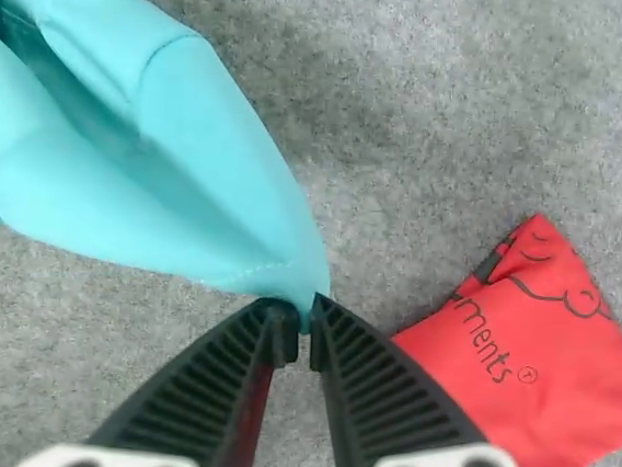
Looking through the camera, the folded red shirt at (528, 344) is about 28.9 cm away.
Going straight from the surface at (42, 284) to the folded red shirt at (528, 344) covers 27.0 cm.
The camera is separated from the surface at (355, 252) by 28.4 cm.
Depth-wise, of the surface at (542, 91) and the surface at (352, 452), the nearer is the surface at (352, 452).
